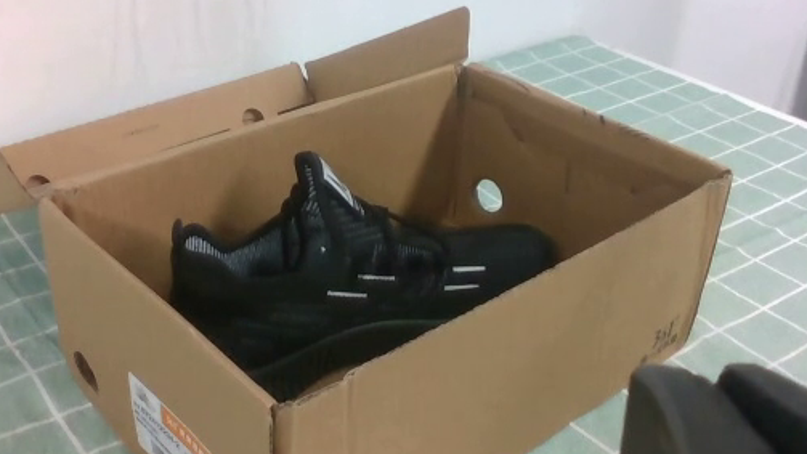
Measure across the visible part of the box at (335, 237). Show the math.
Real size ≈ 33.9 cm
Edge pixels: (94, 402), (546, 95)
Size in pixels = sqrt((546 - 94)^2 + (402 - 95)^2) = 546 px
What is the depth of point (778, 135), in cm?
86.3
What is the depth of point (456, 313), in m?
0.58
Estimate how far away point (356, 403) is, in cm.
39.9
